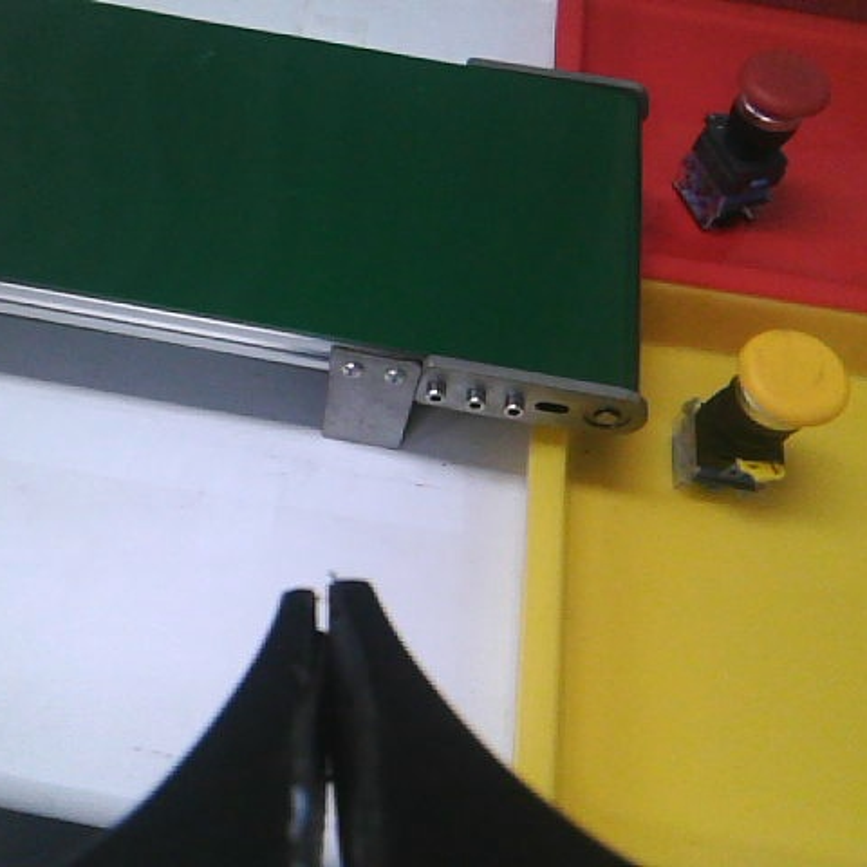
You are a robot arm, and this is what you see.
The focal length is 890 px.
Which vertical edge of the frame is not the closest one to the red tray near [824, 244], left or right?
left
Which of the red button near [784, 85] or the yellow button near [792, 378] has the larger y coordinate if y increases downward in the image?
the yellow button
Is it false that the yellow tray near [712, 708] sits left of the photo's centre?
yes
From the camera's view, which way would the red button near [784, 85] have to be slid to move it toward the gripper, left or right?
left
If you covered the half of the photo that does show the red button near [784, 85], which half would stay visible, right or left?
left
